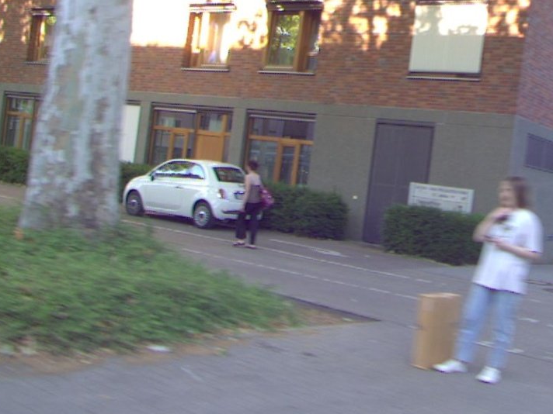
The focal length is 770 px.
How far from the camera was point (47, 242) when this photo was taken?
7.36m

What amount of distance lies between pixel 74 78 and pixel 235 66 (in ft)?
49.7

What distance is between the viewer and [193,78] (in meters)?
23.9

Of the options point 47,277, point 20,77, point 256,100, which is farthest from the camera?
point 20,77

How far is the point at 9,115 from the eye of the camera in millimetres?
30770

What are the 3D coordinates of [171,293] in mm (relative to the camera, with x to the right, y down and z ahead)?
(-834, 691, 6619)

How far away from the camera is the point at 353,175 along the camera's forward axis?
19.7m

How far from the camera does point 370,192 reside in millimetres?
19307

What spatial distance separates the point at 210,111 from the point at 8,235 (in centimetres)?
1620

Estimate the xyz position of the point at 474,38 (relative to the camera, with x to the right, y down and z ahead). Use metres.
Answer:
(4.65, -3.83, 17.46)

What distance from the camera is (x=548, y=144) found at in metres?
18.4

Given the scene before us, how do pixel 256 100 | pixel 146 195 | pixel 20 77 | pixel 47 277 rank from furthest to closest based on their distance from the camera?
pixel 20 77, pixel 256 100, pixel 146 195, pixel 47 277

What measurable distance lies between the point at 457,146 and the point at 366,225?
3.15 meters

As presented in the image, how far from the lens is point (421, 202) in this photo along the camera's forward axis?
1683cm

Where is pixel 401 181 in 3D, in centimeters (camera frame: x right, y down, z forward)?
(307, -61, 1868)

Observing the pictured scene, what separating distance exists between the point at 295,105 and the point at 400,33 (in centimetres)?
369

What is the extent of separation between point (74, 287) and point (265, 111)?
16129mm

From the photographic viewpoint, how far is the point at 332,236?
736 inches

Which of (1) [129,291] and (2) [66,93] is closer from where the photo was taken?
(1) [129,291]

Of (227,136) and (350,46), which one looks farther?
(227,136)

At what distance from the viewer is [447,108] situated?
1788cm

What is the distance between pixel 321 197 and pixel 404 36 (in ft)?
14.4
